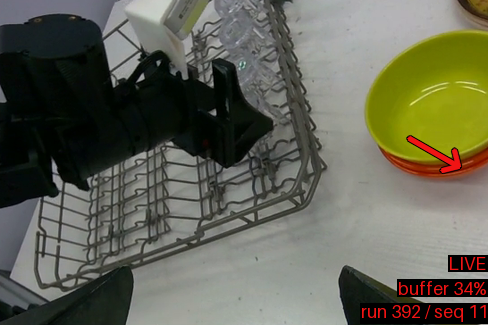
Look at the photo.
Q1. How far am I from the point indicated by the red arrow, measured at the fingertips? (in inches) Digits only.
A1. 8.5

